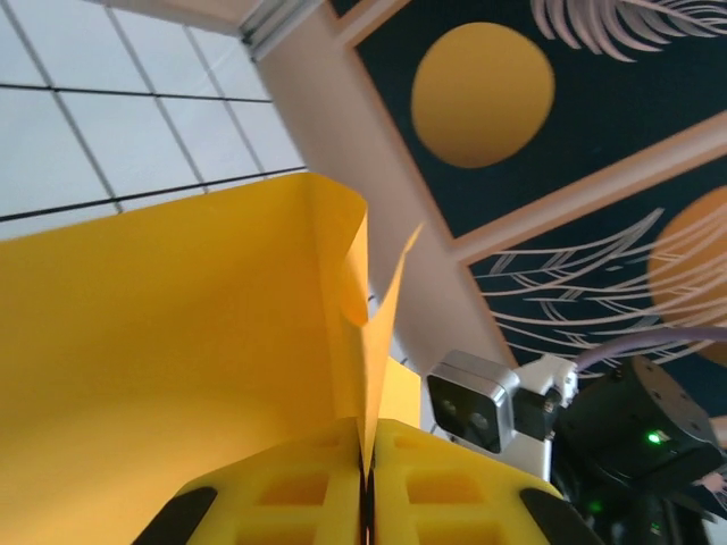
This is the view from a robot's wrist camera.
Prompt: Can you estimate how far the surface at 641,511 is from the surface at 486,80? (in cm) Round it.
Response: 50 cm

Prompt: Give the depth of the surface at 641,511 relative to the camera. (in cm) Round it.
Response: 26 cm

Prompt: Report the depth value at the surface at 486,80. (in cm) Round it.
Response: 58 cm

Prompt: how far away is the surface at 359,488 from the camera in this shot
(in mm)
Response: 64 mm

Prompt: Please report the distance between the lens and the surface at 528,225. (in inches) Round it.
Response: 24 in

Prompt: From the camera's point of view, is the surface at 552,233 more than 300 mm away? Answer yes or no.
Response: Yes

